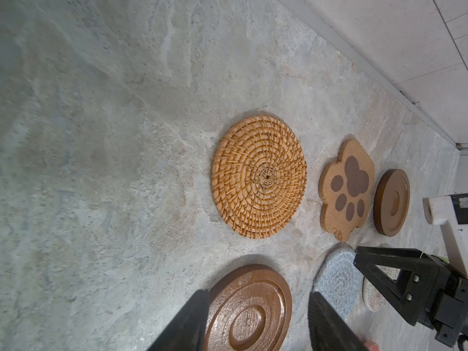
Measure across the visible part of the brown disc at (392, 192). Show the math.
Physical span ≈ 10.7 cm
Edge pixels: (387, 235), (395, 169)
Span in the image = √((395 - 387)² + (235 - 169)²) = 66 px
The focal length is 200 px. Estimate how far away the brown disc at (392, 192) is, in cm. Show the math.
Depth = focal length × physical span / span in the image = 200 × 10.7 / 66 = 32.4 cm
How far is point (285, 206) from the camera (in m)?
0.20
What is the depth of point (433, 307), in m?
0.22
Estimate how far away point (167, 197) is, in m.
0.14
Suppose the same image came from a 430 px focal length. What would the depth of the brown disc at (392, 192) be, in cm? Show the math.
Depth = focal length × physical span / span in the image = 430 × 10.7 / 66 = 69.7 cm
